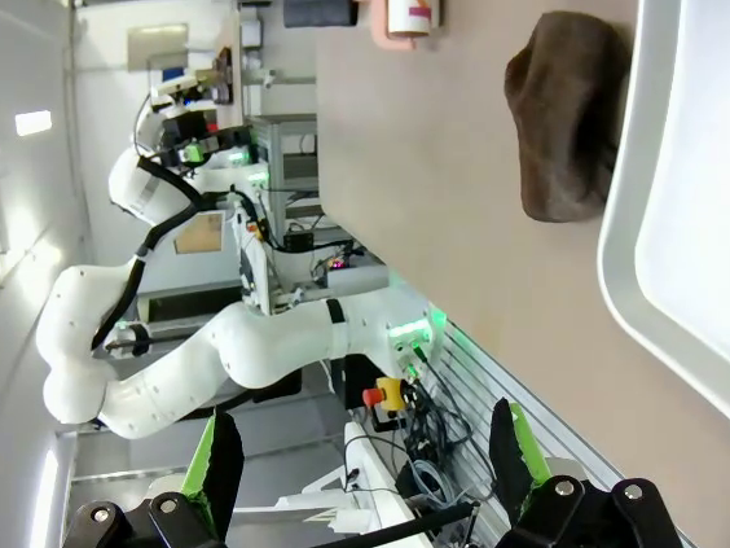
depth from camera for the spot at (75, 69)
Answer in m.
Depth: 4.855m.

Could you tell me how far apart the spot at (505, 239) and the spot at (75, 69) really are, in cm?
roughly 639.5cm

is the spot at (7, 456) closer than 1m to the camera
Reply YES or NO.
NO

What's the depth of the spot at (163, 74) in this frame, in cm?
I'd say 532.8cm.

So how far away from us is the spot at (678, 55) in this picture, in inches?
It's 8.8in away.

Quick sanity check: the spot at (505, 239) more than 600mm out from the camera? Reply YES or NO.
NO

